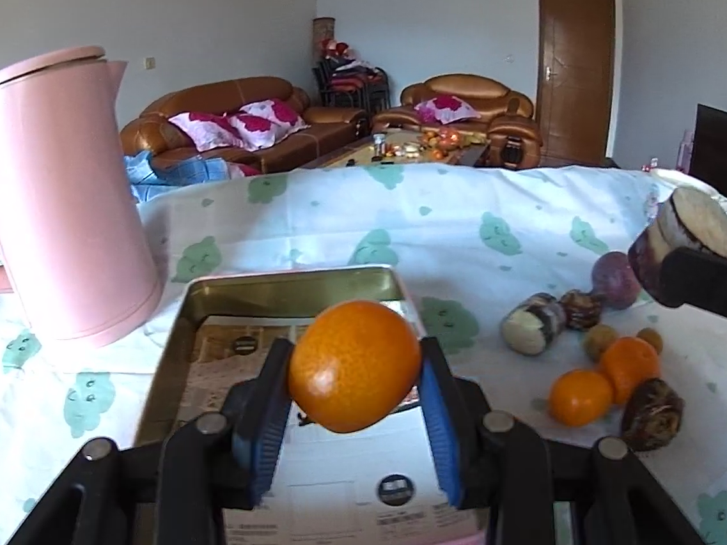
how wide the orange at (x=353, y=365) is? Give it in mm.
about 37 millimetres
